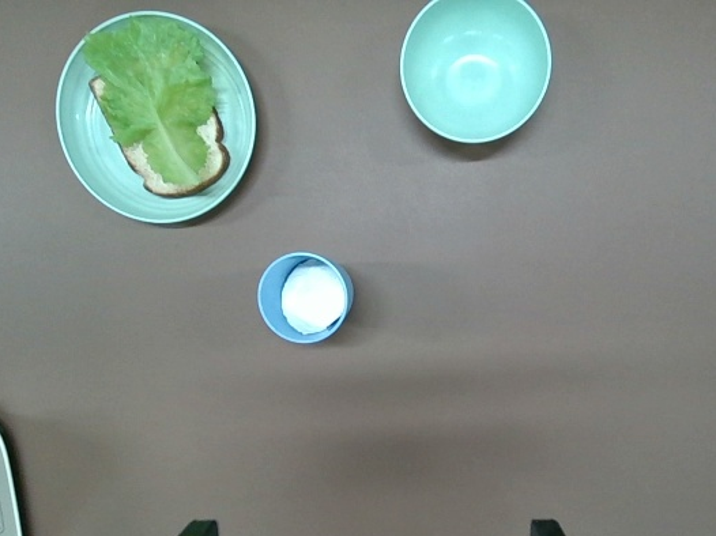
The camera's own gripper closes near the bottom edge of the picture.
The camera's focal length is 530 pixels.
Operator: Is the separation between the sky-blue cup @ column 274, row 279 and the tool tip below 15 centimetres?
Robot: no
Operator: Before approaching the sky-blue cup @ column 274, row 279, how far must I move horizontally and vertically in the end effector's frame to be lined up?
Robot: 12.0 centimetres left, 8.3 centimetres up
